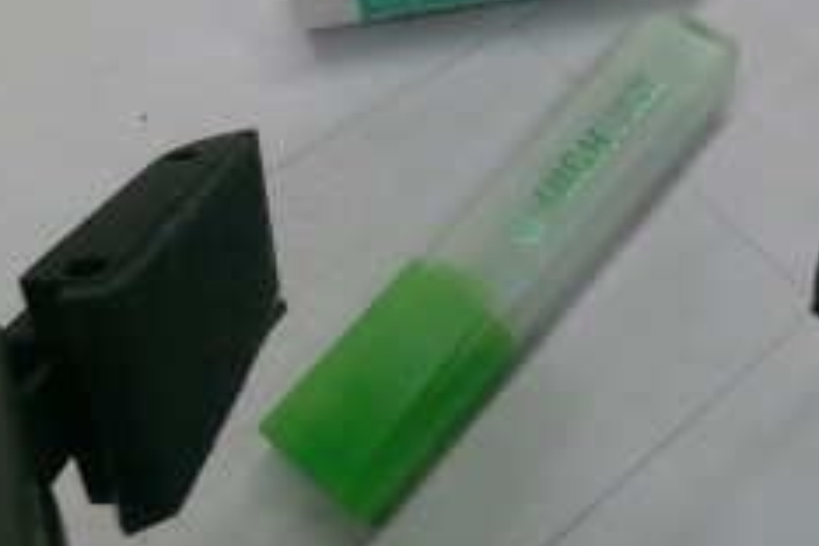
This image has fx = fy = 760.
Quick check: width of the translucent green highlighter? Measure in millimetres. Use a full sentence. Measured across, the translucent green highlighter comes to 24 mm.
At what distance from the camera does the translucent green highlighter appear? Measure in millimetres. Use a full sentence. Looking through the camera, the translucent green highlighter is about 123 mm away.
